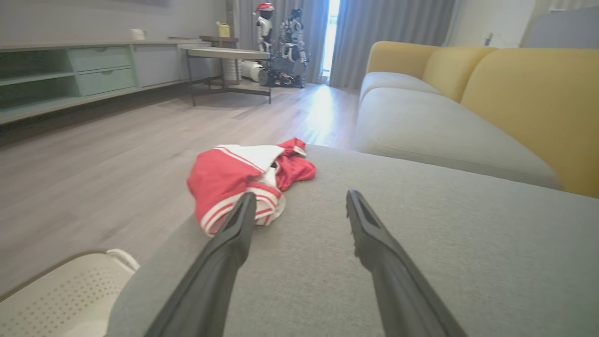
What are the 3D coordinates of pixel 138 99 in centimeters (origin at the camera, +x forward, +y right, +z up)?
(215.3, -155.4, 76.2)

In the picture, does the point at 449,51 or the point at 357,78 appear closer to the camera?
the point at 449,51

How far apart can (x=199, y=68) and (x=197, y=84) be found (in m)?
0.44

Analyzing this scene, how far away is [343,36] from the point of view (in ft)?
11.05

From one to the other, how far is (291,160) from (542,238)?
404 mm

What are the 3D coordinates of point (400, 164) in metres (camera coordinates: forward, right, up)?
(0.477, 0.210, 0.028)

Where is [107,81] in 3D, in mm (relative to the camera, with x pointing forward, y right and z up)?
(1585, -1380, 700)

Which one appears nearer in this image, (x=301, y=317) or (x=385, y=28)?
(x=301, y=317)

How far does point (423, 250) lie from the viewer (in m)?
0.27

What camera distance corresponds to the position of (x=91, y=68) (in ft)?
4.78

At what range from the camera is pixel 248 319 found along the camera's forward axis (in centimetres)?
20.7

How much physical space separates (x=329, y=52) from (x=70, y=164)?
3.49m

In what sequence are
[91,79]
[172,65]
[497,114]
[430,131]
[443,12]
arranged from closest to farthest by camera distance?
[430,131], [497,114], [91,79], [172,65], [443,12]

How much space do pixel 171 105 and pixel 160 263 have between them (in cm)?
219.1

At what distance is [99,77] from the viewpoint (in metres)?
1.53

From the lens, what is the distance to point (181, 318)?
5.3 cm

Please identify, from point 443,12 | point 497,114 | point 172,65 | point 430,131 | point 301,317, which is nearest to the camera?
point 301,317

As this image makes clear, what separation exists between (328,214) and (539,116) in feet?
3.19

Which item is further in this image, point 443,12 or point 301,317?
point 443,12

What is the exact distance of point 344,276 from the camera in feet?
0.79

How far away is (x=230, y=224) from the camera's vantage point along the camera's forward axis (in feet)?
0.29

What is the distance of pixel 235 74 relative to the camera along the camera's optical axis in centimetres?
307.9

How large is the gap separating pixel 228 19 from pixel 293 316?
3762 mm
